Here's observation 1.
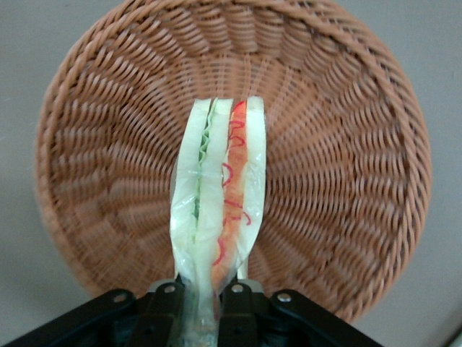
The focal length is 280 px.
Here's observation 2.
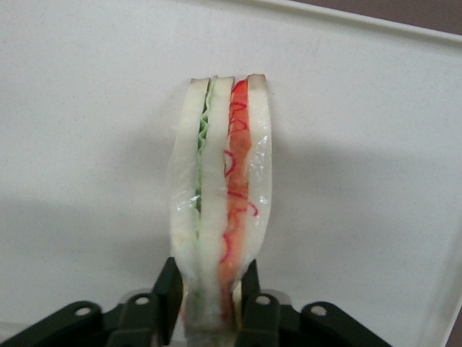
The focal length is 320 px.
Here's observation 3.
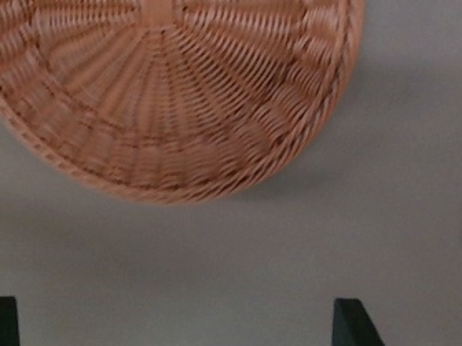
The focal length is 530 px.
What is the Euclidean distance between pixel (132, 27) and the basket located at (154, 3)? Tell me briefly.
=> approx 2.7 cm
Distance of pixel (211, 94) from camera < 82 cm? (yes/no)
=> Yes
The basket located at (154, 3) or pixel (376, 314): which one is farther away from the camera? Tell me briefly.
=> Pixel (376, 314), by depth.
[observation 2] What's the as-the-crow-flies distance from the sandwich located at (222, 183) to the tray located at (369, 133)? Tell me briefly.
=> My estimate is 12.0 cm.
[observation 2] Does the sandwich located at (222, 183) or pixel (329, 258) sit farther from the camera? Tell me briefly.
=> I'd go with pixel (329, 258).
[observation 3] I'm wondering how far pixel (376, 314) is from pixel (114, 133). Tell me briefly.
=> Estimated: 28.7 cm.
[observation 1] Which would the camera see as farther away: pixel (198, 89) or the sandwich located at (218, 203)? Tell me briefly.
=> It's pixel (198, 89).
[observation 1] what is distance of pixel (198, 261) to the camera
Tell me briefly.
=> Estimated at 13.2 cm.
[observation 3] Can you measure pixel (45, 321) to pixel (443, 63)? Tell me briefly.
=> I'd say 44.9 cm.
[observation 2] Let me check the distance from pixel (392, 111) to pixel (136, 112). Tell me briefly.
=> About 16.4 cm, straight-line.
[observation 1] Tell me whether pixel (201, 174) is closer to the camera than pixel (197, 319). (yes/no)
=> No
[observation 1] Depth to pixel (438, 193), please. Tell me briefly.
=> Roughly 24.9 cm.
